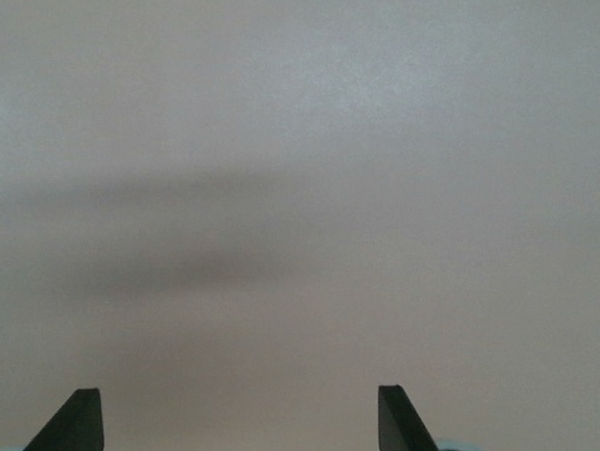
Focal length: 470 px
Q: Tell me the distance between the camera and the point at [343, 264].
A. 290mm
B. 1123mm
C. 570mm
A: C
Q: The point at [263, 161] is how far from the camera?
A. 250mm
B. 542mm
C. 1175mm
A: B
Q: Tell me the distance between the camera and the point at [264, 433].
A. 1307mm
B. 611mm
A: B
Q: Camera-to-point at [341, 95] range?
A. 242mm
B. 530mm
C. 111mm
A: B
